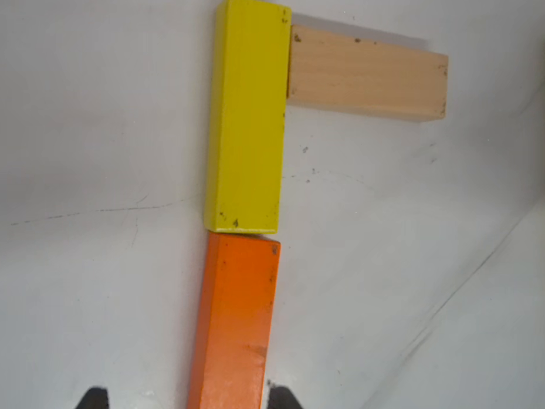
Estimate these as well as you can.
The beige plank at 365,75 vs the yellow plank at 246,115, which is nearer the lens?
The yellow plank.
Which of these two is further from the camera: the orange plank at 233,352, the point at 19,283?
The orange plank at 233,352.
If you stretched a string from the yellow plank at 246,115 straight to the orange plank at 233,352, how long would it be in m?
0.090 m.
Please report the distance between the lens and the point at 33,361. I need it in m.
0.137 m.
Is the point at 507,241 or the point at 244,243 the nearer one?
The point at 244,243.
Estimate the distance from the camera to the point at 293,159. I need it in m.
0.188 m.
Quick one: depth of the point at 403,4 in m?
0.216 m.
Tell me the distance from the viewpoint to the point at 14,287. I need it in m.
0.132 m.
